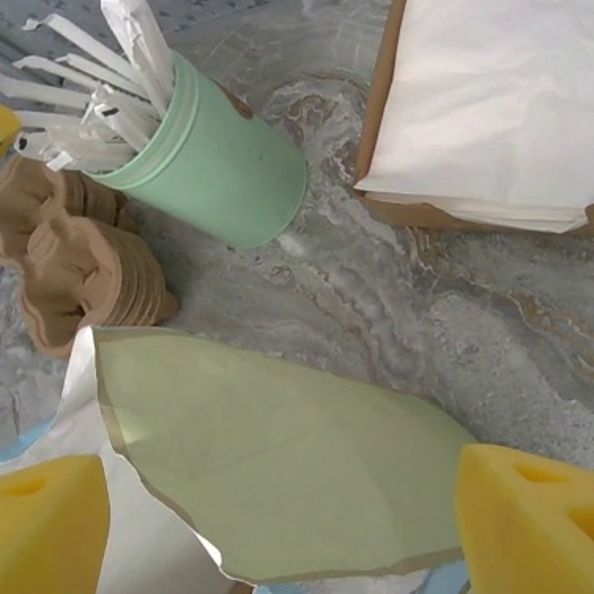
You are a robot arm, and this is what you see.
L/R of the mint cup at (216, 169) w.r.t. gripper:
left
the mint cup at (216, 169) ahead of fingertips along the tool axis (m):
0.35
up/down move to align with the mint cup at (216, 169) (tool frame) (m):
0.07 down
